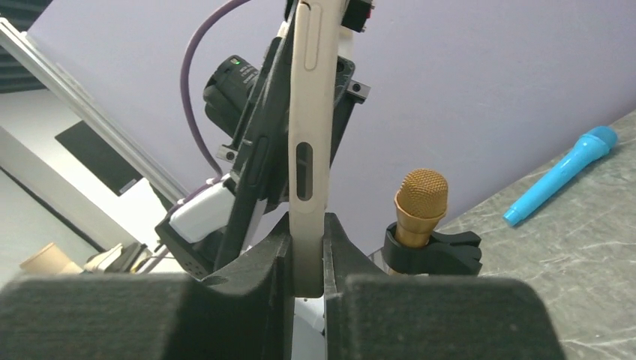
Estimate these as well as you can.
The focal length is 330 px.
Q1. Is the spot at pixel column 533, row 275 nearer to the camera than the cream phone case at column 309, row 112, or the other way round?
1: the cream phone case at column 309, row 112 2: the spot at pixel column 533, row 275
A1. 1

Q2. which one closer to camera, the spot at pixel column 236, row 59 or the spot at pixel column 121, row 226?
1: the spot at pixel column 121, row 226 2: the spot at pixel column 236, row 59
A2. 2

Q3. i need the depth for the spot at pixel column 34, row 188
1: 2.879 metres 2: 0.634 metres 3: 0.298 metres 4: 1.352 metres
A3. 1

Q4. What's the 3D distance the spot at pixel column 34, row 188 to the cream phone case at column 309, row 112?
1: 3.799 metres 2: 6.110 metres
A4. 1

Q5. I want to know how far the spot at pixel column 283, row 278 is from the camera.
1: 0.093 metres 2: 0.045 metres
A5. 1

Q6. I'd like the distance from the camera to the spot at pixel column 156, row 64.
1: 2.138 metres 2: 0.666 metres 3: 1.193 metres
A6. 2

Q7. Compute the depth of the spot at pixel column 588, row 256 in camera coordinates.
1: 0.457 metres 2: 0.265 metres
A7. 1

